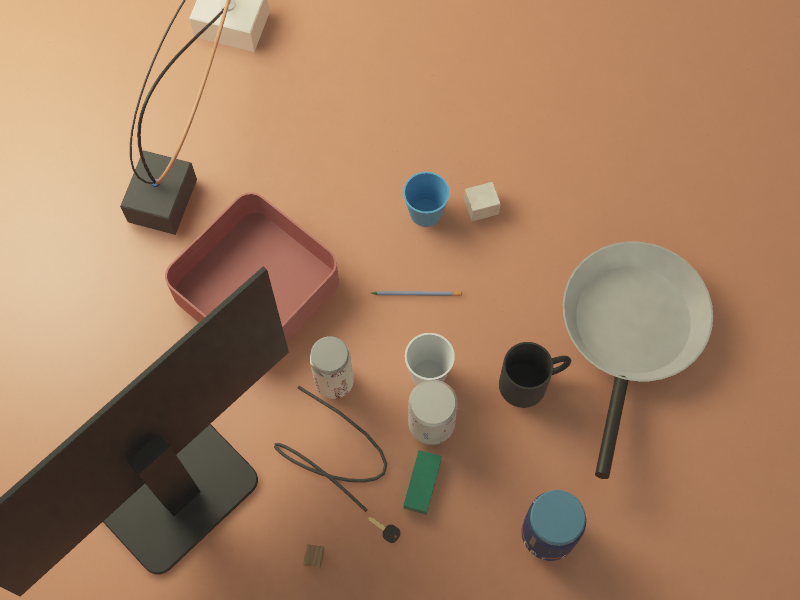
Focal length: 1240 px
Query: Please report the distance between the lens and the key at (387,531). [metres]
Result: 1.90 meters
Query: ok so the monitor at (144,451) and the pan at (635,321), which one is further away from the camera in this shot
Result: the pan
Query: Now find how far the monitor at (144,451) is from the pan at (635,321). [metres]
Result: 0.83 meters
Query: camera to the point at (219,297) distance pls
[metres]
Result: 2.04 meters
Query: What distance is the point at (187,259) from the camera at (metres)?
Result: 2.02 meters
